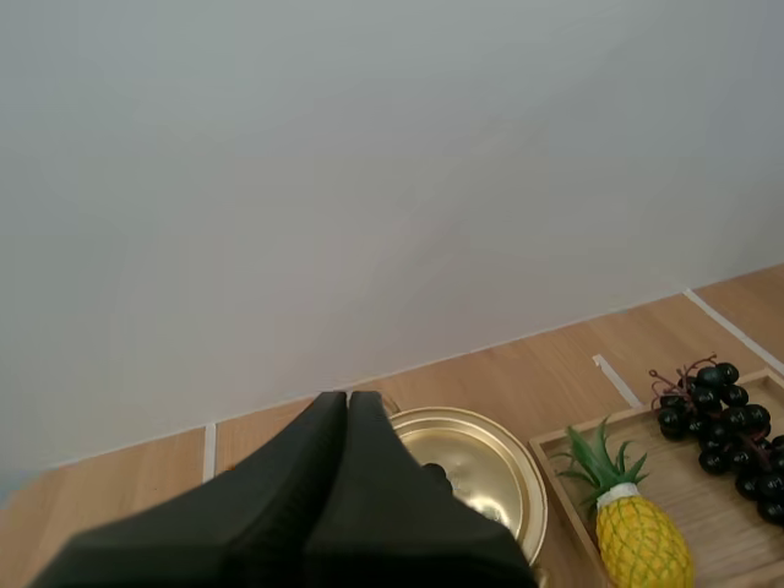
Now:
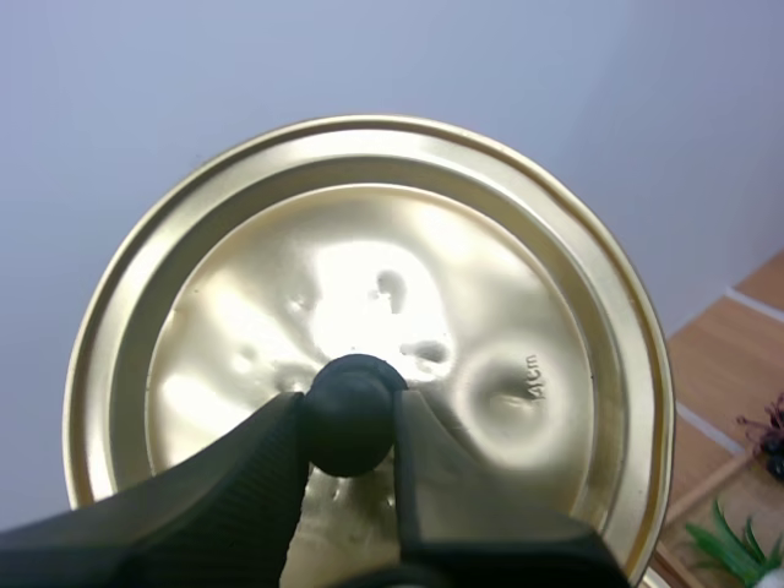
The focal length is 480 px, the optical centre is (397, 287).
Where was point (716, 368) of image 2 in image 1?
[648, 343]
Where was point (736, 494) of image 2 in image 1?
[623, 436]
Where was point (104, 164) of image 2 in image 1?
out of view
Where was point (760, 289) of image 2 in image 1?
[714, 296]
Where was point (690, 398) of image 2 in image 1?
[616, 359]
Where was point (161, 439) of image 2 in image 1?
out of view
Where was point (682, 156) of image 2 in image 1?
[692, 125]
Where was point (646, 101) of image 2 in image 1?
[679, 49]
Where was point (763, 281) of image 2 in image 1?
[720, 291]
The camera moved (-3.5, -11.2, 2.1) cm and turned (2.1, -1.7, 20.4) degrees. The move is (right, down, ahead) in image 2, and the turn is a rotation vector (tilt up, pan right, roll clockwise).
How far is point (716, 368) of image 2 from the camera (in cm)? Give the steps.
Match in image 1: (648, 343)
Lens distortion: small
With the camera's turn undone = (648, 343) rotated by (-2.1, 1.7, -20.4) degrees = (674, 266)
Parallax in y = 266 − 368 = -102 px
Pixels from centre = 266 − 287 = -21 px
Depth = (focal length × move down − pixels from centre × move ahead) ÷ parallax = (480 × (-11.2) − (-21) × 2.1) ÷ (-102) = (-5376 − (-44.1)) ÷ (-102) = -5331.9 ÷ (-102) = 52.3 cm
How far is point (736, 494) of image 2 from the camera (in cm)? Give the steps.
Match in image 1: (623, 436)
Lens distortion: small
With the camera's turn undone = (623, 436) rotated by (-2.1, 1.7, -20.4) degrees = (685, 364)
Parallax in y = 364 − 494 = -130 px
Pixels from centre = 364 − 287 = 77 px
Depth = (focal length × move down − pixels from centre × move ahead) ÷ parallax = (480 × (-11.2) − 77 × 2.1) ÷ (-130) = (-5376 − 161.7) ÷ (-130) = -5537.7 ÷ (-130) = 42.6 cm
